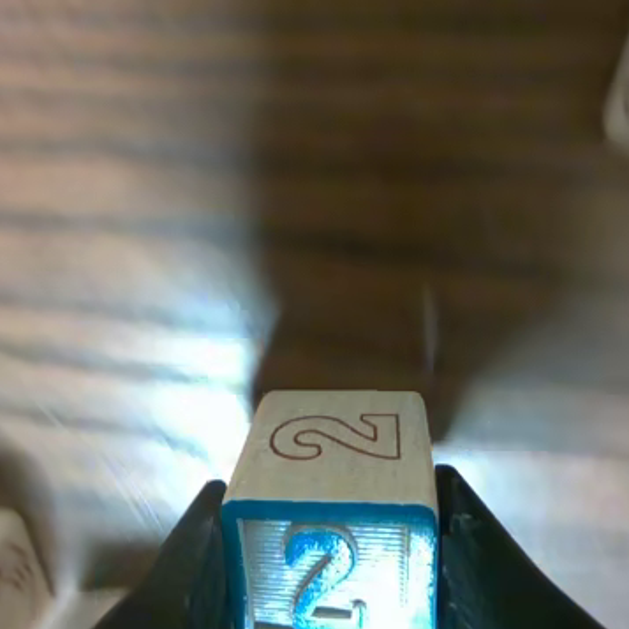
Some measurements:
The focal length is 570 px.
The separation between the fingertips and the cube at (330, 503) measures 22 mm.
